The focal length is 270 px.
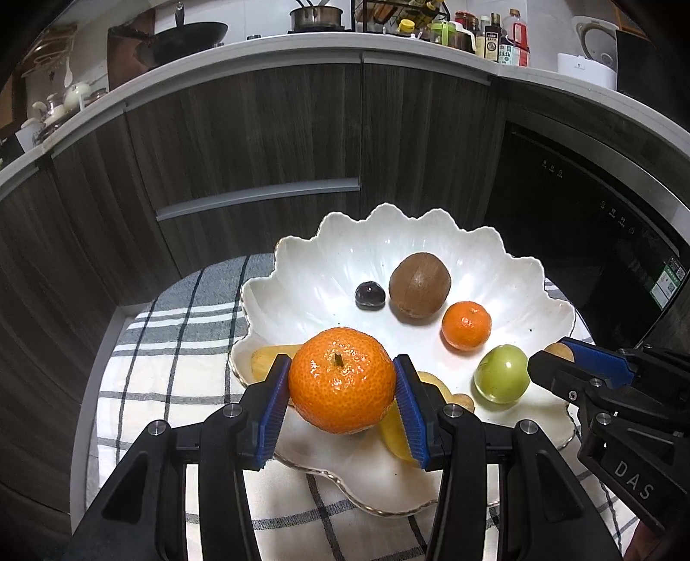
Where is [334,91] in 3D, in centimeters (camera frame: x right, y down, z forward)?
(-1.9, -46.1, 47.9)

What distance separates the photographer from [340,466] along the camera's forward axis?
134 mm

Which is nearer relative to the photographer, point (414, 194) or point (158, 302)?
point (158, 302)

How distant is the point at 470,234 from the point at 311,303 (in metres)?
0.189

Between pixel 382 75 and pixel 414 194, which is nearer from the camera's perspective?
pixel 382 75

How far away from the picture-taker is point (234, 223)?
67.8 centimetres

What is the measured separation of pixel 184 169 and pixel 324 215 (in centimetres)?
40.7

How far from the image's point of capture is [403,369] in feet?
0.346

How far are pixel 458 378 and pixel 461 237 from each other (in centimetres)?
15.4

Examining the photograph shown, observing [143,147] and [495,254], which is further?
[143,147]

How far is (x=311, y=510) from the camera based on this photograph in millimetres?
141

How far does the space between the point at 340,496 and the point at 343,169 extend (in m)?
0.669

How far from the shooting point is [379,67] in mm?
441

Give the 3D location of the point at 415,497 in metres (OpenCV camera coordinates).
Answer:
(0.040, 0.112, 0.110)

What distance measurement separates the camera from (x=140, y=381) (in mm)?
203

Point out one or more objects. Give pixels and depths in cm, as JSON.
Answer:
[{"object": "white scalloped bowl", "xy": [302, 259], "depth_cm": 25.0}, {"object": "large orange mandarin", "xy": [342, 380], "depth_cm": 9.4}]

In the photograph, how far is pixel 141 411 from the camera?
0.594 feet

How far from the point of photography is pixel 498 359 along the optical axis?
169mm
